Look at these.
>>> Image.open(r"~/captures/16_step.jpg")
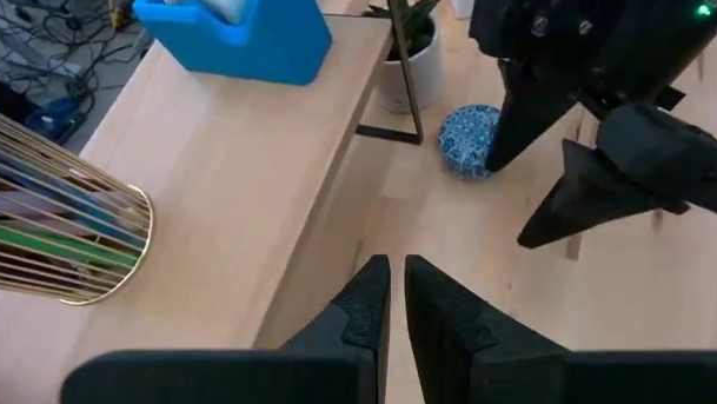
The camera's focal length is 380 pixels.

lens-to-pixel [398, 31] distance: 255 millimeters
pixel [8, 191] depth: 170 millimeters
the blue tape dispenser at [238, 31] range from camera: 230 millimeters
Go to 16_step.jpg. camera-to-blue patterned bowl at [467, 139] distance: 321 millimeters
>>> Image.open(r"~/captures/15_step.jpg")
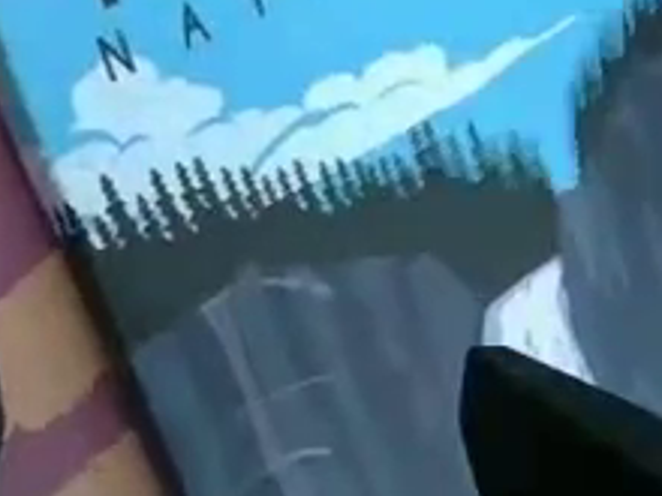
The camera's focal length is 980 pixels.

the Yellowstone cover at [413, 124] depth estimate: 139 millimeters
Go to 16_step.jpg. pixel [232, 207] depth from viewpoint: 226 millimeters
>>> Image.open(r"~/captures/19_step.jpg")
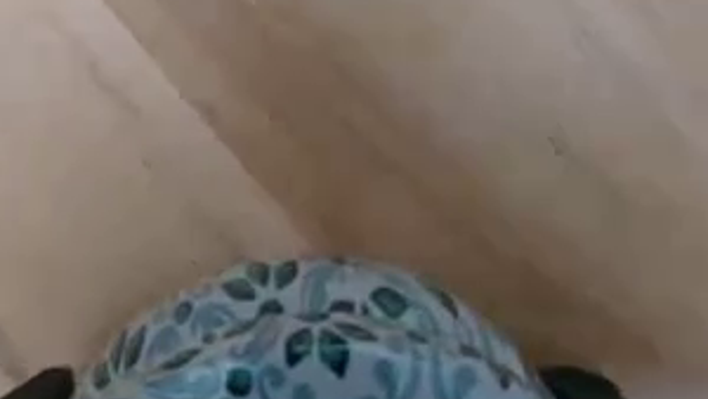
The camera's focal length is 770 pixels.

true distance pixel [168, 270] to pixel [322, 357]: 42 millimeters
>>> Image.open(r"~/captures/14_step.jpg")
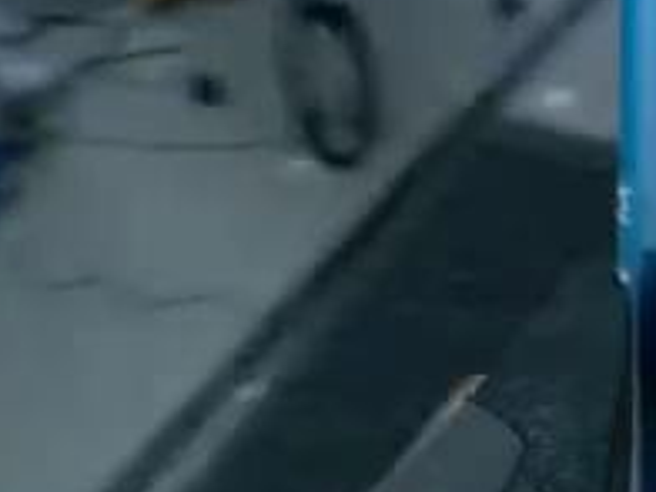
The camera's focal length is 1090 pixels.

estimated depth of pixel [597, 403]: 74 millimeters
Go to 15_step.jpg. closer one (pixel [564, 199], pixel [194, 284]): pixel [194, 284]
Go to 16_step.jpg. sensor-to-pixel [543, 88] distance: 255 millimeters
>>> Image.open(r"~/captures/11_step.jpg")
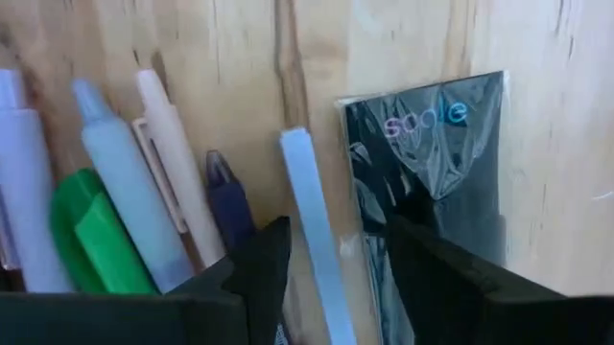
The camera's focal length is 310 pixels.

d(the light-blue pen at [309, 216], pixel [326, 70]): 48 millimeters
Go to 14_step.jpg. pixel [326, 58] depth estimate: 1908 millimeters
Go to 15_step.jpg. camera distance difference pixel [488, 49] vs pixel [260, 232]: 26 millimeters
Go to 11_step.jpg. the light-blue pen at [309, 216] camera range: 104 millimeters
